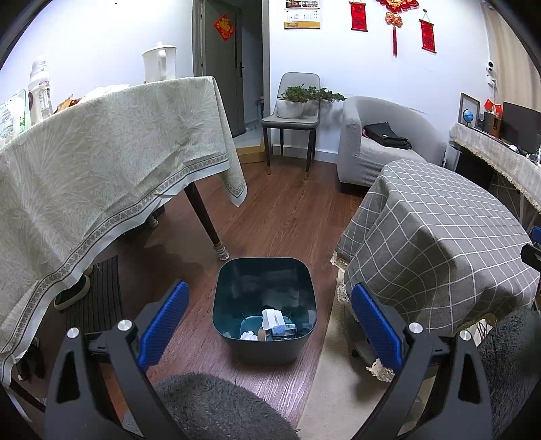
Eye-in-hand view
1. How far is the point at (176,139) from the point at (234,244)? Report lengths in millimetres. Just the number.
634
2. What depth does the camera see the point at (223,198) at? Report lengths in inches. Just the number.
52.7
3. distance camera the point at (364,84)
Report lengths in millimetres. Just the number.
1313
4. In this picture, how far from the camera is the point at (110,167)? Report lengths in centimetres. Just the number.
29.4
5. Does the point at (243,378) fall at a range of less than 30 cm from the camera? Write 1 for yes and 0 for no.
0
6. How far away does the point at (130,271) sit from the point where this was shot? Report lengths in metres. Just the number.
0.834
